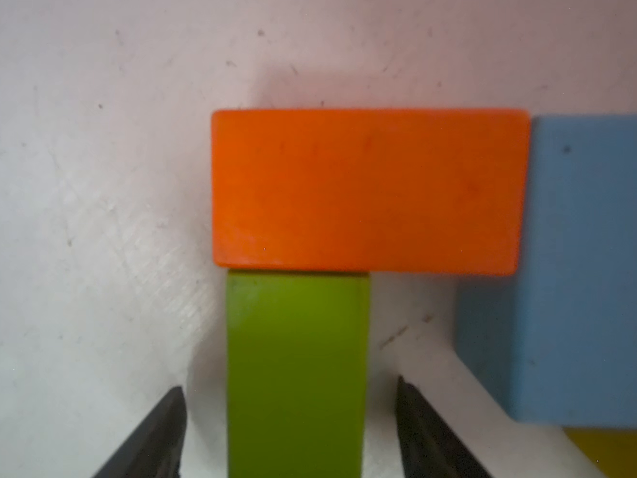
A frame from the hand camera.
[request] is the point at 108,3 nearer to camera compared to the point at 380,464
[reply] yes
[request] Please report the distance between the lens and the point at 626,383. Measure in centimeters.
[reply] 6.9
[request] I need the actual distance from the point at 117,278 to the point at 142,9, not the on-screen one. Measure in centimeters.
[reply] 7.0
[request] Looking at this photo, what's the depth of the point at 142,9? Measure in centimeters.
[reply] 7.9
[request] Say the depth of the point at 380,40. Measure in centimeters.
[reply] 8.2
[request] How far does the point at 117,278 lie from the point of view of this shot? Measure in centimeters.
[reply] 9.3
